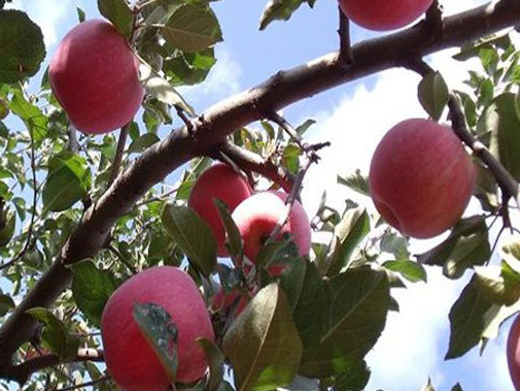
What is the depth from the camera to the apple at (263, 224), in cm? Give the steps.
Edges: (234, 222), (310, 222)
Physical span parallel to the image plane ≈ 5.9 cm
Span in pixels = 310 − 234 = 76 px
Focal length ≈ 730 px
Depth = focal length × physical span ÷ span in pixels = 730 × 5.9 ÷ 76 = 56.7 cm
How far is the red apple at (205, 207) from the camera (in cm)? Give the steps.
Edges: (246, 180), (217, 255)
Physical span parallel to the image plane ≈ 7.0 cm
Span in pixels = √((246 − 217)² + (255 − 180)²) = 80 px
Depth = focal length × physical span ÷ span in pixels = 730 × 7.0 ÷ 80 = 63.9 cm
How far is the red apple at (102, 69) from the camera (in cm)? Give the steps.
Edges: (94, 18), (94, 135)
Physical span parallel to the image plane ≈ 10.0 cm
Span in pixels = 135 − 18 = 117 px
Depth = focal length × physical span ÷ span in pixels = 730 × 10.0 ÷ 117 = 62.4 cm
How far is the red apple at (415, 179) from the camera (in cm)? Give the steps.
Edges: (422, 118), (422, 239)
Physical span parallel to the image plane ≈ 8.8 cm
Span in pixels = 239 − 118 = 121 px
Depth = focal length × physical span ÷ span in pixels = 730 × 8.8 ÷ 121 = 53.1 cm
